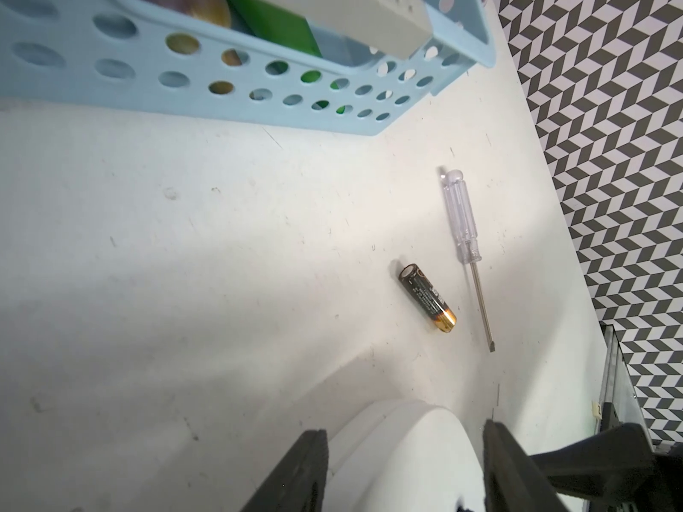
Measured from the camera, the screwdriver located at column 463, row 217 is 23.8 centimetres away.
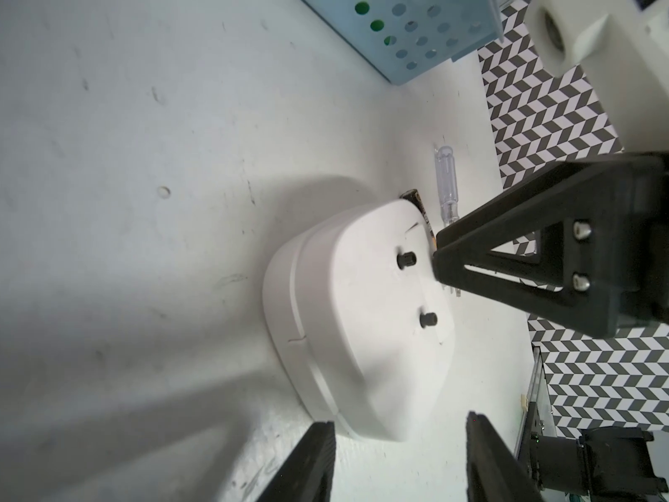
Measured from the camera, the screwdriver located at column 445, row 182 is 26.3 centimetres away.
